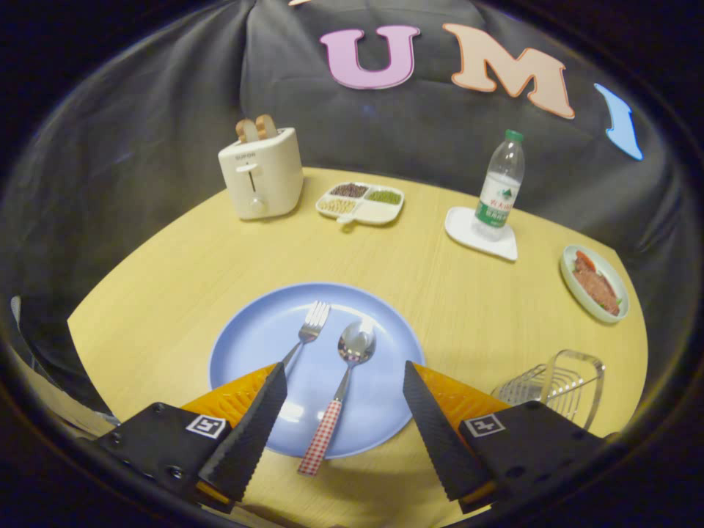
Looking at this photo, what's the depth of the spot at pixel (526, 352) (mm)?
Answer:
214 millimetres
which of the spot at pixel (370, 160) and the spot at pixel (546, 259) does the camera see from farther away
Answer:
the spot at pixel (370, 160)
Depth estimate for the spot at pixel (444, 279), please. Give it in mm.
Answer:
314 millimetres
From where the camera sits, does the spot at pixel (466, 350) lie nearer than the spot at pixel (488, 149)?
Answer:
yep
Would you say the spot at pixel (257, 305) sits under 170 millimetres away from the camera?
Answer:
nope
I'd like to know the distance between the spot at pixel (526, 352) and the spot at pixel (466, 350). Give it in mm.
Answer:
86 millimetres
